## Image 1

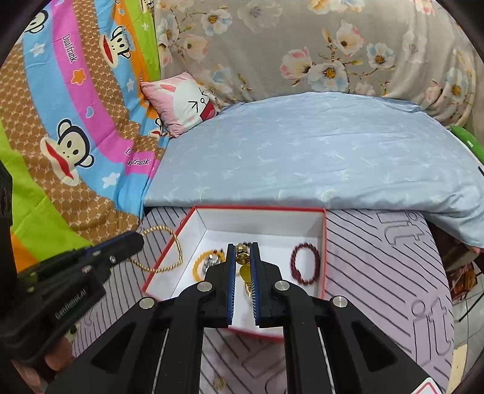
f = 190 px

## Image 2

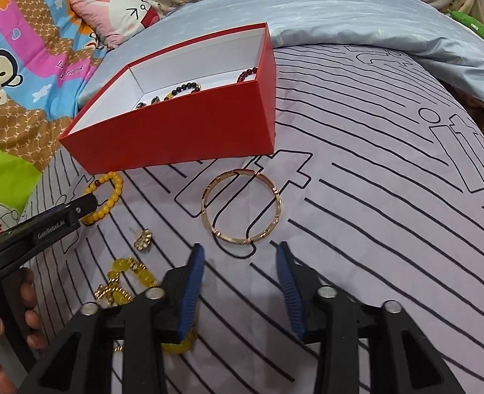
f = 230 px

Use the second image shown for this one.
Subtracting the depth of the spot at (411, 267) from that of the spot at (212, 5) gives 54.8 cm.
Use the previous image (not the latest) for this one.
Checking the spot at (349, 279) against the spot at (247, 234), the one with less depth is the spot at (349, 279).
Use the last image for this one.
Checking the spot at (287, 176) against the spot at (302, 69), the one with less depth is the spot at (287, 176).
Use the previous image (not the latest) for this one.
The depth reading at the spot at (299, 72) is 77.3 cm.
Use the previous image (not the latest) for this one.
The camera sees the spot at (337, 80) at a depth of 74.2 cm.
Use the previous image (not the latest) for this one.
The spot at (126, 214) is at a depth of 44.8 cm.
